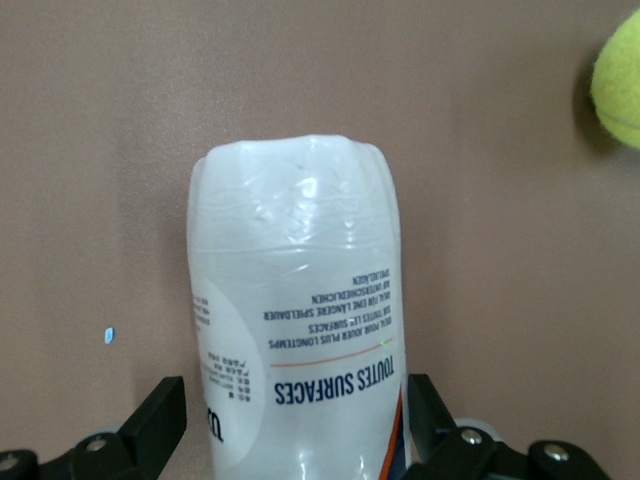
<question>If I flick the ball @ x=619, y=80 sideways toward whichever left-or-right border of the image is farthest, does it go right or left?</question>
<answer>Left</answer>
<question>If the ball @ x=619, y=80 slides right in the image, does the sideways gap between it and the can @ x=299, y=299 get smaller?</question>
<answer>No</answer>
